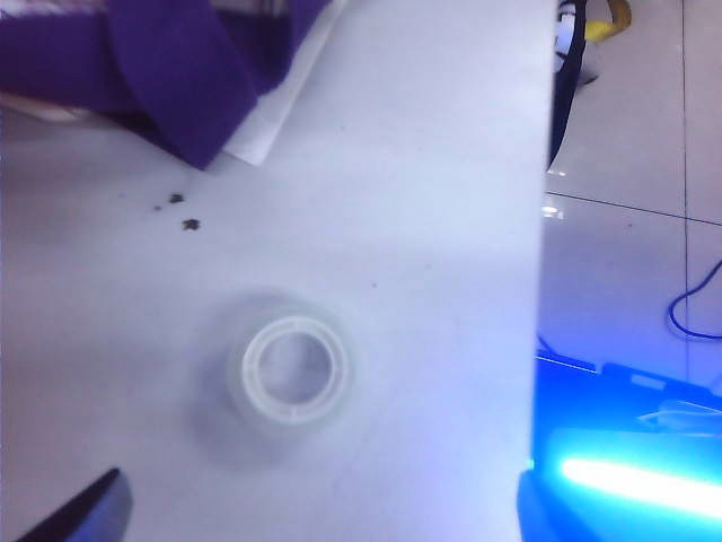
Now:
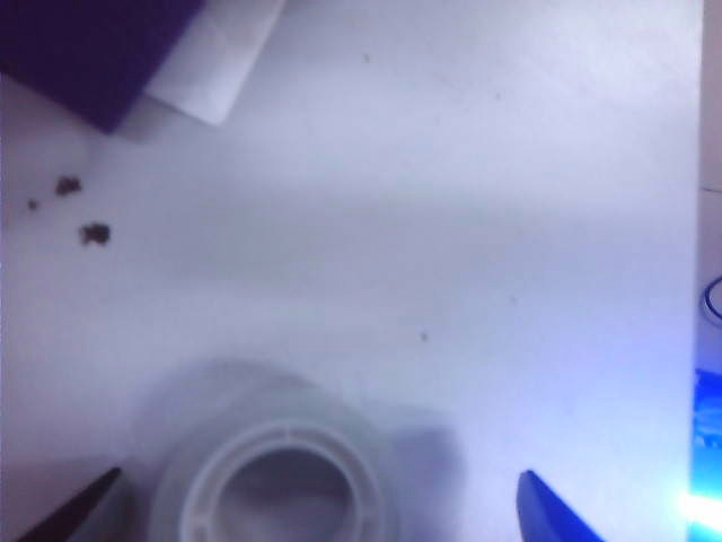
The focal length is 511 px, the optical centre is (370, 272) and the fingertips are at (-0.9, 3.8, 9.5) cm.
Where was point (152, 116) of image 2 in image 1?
[223, 162]
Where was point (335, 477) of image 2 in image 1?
[322, 349]
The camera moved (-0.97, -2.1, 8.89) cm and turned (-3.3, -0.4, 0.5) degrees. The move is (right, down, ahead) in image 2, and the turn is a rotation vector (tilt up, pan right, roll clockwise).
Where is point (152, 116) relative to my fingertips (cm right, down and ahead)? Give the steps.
In image 1: (223, 162)
Lens distortion: small
Without the rotation = (223, 162) rotated by (3.3, 0.4, -0.5) degrees = (224, 132)
Disparity in x = 224 - 152 = 72 px
Pixels from centre = 224 - 370 = -146 px
Depth = (focal length * move right - pixels from centre * move ahead) / disparity = (511 * (-0.97) - (-146) * 8.89) / 72 = (-495.67 - (-1297.94)) / 72 = 802.27 / 72 = 11.1 cm
Right of the camera = (x - centre x) * depth / focal length = (152 - 370) * 11.1 / 511 = -4.7 cm
Down from the camera = (y - centre y) * depth / focal length = (116 - 272) * 11.1 / 511 = -3.4 cm
From the fingertips = (right, down, depth) - fingertips = (-4.7, -3.4, 11.1) - (-0.9, 3.8, 9.5) = (-3.8, -7.2, 1.6) cm
Between the fingers? no
